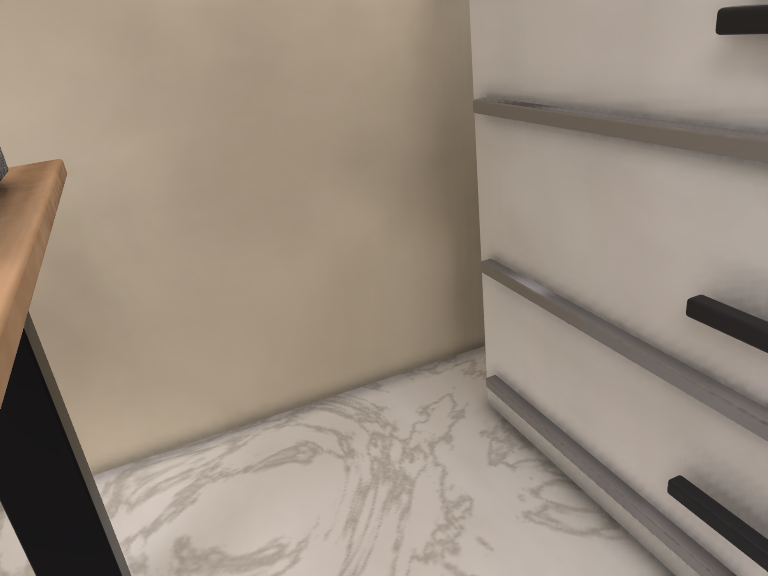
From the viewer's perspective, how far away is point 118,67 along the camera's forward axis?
86.7 centimetres

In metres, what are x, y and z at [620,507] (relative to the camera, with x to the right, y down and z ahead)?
(0.321, 0.298, 0.826)

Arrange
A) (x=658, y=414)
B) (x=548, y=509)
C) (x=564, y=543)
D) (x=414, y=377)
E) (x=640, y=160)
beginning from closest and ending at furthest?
(x=640, y=160) < (x=658, y=414) < (x=564, y=543) < (x=548, y=509) < (x=414, y=377)

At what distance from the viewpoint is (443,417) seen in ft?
3.62

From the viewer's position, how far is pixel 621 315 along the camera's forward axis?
725 millimetres

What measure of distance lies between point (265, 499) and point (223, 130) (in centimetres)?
58.4

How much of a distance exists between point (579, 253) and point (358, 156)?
1.472 feet

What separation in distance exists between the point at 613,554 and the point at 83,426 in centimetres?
84.5

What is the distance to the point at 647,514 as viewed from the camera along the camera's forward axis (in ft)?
2.46

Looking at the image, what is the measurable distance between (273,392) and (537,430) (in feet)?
1.61

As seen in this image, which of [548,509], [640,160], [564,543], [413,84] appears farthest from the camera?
[413,84]

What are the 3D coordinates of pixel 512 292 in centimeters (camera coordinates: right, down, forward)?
(19.9, 0.7, 94.2)

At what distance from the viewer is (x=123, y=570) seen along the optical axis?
28.98 inches

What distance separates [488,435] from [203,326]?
0.52m

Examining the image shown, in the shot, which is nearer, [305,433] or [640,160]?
[640,160]

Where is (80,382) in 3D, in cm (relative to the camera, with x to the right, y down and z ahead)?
(-49.7, 15.5, 99.7)

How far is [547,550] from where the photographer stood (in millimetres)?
814

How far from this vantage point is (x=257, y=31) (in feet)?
3.03

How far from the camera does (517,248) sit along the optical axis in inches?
35.32

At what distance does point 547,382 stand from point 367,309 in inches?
15.28

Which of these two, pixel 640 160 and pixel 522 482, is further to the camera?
pixel 522 482

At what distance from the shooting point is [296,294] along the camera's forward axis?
109.7cm
